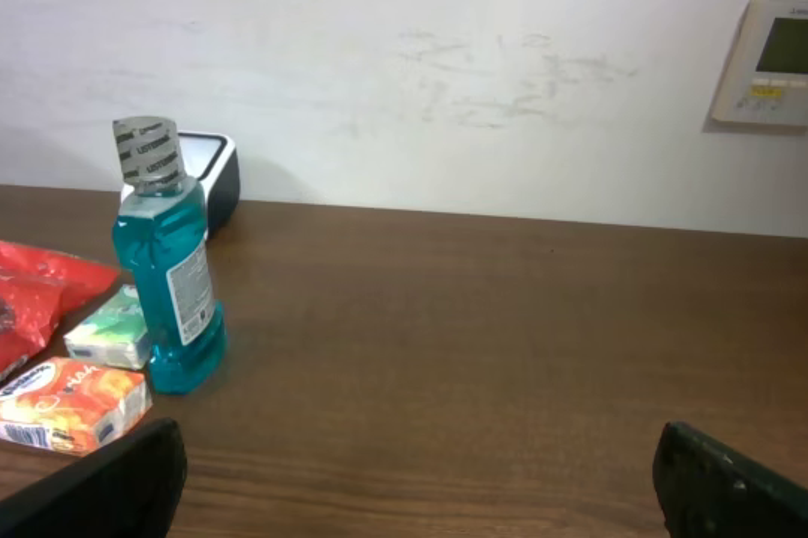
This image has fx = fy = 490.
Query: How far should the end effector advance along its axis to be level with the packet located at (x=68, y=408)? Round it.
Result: 14 centimetres
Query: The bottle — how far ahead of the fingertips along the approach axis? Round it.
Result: 18 centimetres
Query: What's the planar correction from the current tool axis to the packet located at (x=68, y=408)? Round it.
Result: Left by 20 centimetres, then down by 11 centimetres
